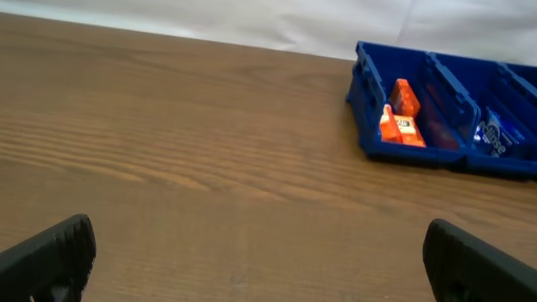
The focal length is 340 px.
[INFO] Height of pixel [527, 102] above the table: 6.6 cm
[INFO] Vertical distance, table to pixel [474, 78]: 5.0 cm
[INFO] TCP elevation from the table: 16.2 cm
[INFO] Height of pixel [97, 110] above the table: 0.0 cm
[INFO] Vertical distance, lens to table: 24.5 cm
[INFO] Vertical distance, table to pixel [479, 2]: 12.6 cm
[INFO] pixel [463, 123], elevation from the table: 5.7 cm
